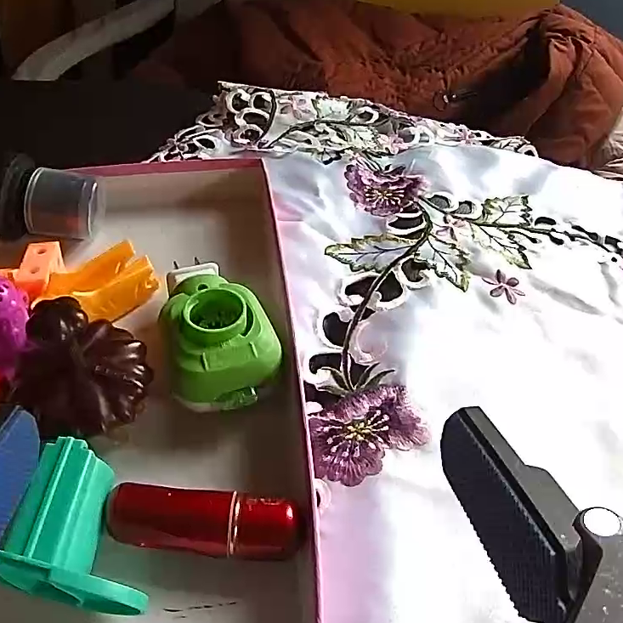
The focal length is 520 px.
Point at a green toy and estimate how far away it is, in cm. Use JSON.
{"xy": [222, 347], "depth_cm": 21.4}
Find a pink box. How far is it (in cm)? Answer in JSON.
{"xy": [294, 364], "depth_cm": 21.6}
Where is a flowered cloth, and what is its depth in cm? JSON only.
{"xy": [583, 347], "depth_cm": 25.9}
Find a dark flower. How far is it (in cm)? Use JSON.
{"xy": [82, 372], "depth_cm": 20.2}
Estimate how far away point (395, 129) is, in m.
0.44
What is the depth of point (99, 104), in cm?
51.4
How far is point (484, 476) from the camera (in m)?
0.09
